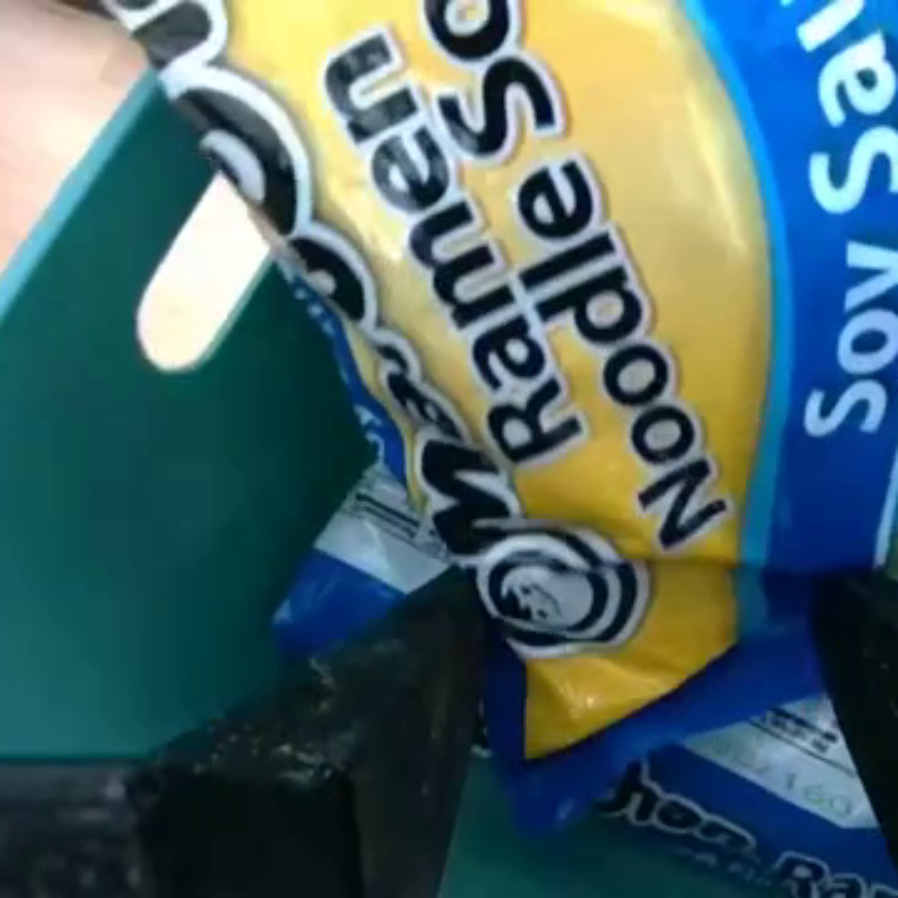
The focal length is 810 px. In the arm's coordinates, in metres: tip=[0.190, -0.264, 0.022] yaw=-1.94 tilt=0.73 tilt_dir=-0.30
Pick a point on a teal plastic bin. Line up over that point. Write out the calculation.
Teal plastic bin: pixel (66, 522)
Spot straight below the gripper: (647, 589)
Offset right in the image ≈ -0.059 m
Offset up in the image ≈ 0.001 m
Image right, in the arm's axes = (cos(yaw), sin(yaw)) = (cos(-1.94), sin(-1.94)) = (-0.361, -0.933)
Image up, in the arm's axes = (-sin(yaw), cos(yaw)) = (0.933, -0.361)
Move = offset right × image right + offset up × image up = -0.059 × (-0.361, -0.933) + 0.001 × (0.933, -0.361) = (0.022, 0.055) m
New position = tip + move = (0.190, -0.264) + (0.022, 0.055) = (0.212, -0.209) m
Length of the move = √(0.022² + 0.055²) = 0.059 m
Lined up already (within 0.02 m)? 0.059 ≥ 0.02, so no
